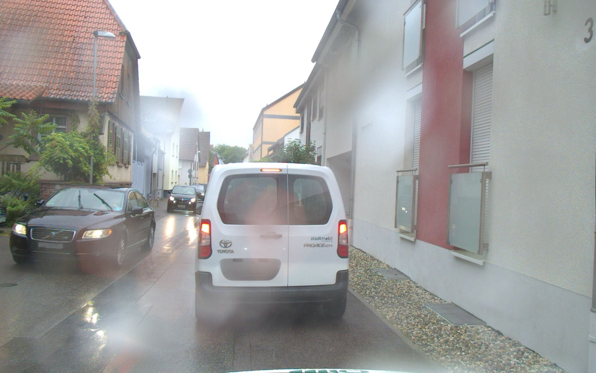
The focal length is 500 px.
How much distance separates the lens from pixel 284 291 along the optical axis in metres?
5.39

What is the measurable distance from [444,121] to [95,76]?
13.8 metres

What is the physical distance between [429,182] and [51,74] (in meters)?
16.4

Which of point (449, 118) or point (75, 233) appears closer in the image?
point (449, 118)

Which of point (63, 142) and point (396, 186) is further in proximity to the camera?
point (63, 142)

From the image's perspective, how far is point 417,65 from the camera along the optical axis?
9.45 meters

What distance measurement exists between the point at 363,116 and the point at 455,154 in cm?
640

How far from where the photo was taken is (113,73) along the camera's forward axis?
19.8m

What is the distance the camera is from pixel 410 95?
30.5ft

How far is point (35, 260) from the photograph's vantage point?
8.50m

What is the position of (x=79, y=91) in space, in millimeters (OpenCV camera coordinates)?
(-8384, -3274, 18789)

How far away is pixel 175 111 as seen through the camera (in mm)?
56672

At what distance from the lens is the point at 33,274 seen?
8.20 meters

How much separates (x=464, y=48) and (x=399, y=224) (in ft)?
11.7

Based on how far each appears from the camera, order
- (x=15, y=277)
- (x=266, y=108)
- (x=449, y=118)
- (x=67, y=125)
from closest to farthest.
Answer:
(x=449, y=118), (x=15, y=277), (x=67, y=125), (x=266, y=108)

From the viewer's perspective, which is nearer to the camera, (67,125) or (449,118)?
(449,118)

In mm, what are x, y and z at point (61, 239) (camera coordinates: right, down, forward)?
(-4117, 912, 8544)

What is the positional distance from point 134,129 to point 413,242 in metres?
21.3

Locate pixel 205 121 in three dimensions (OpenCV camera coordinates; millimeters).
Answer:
(-1060, -644, 5425)

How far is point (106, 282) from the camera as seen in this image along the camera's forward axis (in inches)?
319

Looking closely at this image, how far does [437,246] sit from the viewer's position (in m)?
7.67

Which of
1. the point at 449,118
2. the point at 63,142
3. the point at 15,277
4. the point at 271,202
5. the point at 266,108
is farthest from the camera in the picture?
the point at 266,108

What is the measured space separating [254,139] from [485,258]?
68.0m
